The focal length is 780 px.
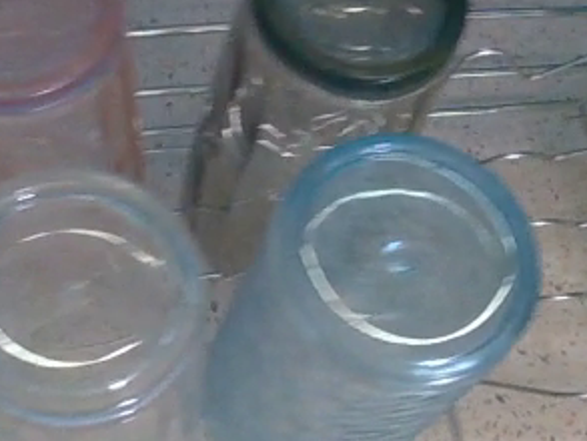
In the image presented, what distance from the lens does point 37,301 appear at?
0.168m

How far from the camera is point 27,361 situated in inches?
6.42

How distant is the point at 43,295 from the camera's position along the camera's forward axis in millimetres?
169

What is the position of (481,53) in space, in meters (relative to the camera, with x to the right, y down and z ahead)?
(0.100, -0.088, 0.442)

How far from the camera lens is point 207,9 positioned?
41.8 cm

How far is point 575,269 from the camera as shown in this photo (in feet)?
1.296

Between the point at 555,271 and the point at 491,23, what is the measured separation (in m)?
0.148

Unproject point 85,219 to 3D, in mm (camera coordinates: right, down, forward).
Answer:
(-48, 0, 177)

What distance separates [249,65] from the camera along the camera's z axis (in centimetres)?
20.8

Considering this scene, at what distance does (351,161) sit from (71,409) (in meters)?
0.088

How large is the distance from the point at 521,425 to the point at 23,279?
0.845 feet

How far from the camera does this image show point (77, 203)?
17.8cm

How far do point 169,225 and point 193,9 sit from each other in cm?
26.4

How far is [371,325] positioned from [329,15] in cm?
8.4

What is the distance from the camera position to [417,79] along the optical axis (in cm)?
21.0

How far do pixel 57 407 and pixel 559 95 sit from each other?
1.167 ft

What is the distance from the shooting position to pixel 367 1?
0.708 ft

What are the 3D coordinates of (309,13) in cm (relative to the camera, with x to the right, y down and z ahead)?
(0.4, -5.3, 21.0)
